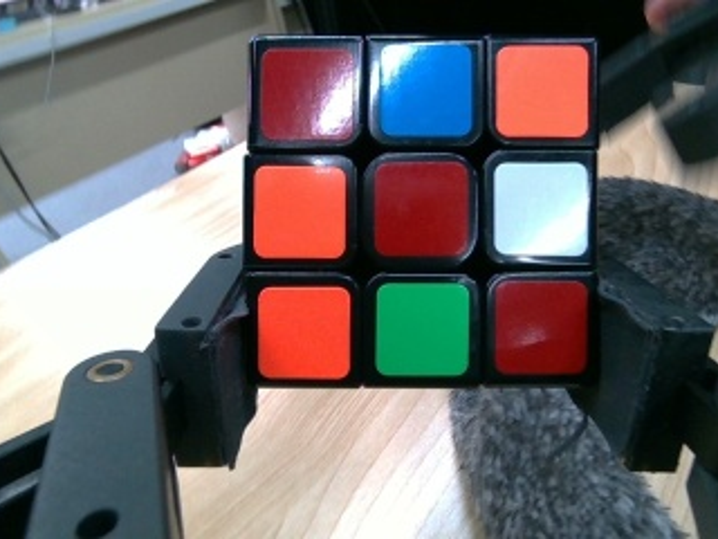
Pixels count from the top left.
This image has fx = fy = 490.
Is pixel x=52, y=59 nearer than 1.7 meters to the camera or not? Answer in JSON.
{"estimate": true}

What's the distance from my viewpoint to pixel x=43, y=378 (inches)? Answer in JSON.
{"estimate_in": 10.7}

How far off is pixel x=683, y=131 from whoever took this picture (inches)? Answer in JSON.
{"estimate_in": 5.8}

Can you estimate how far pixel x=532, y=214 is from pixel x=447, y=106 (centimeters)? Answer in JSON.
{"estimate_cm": 2.4}

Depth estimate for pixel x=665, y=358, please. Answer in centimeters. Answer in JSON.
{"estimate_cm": 7.0}

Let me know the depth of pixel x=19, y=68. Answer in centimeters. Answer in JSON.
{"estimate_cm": 120.7}

